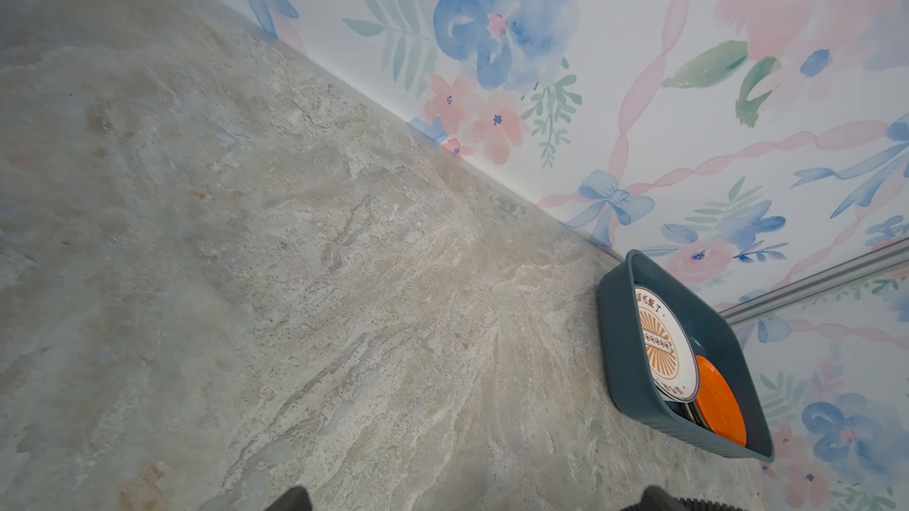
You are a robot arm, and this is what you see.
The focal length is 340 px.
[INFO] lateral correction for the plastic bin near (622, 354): 0.187 m right
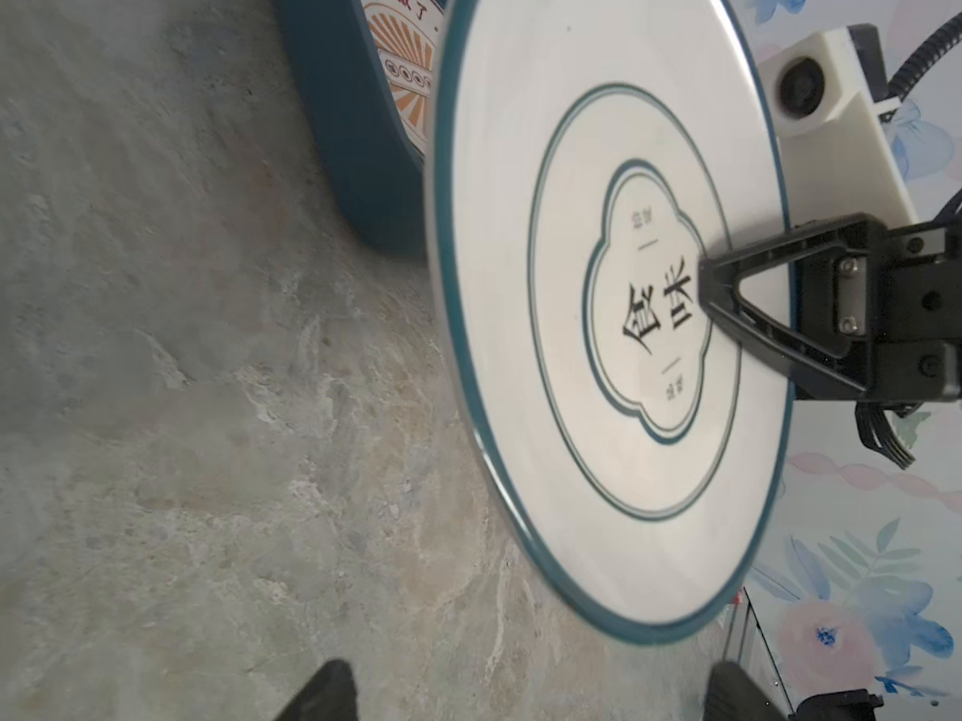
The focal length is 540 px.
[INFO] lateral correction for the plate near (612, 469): 0.020 m right
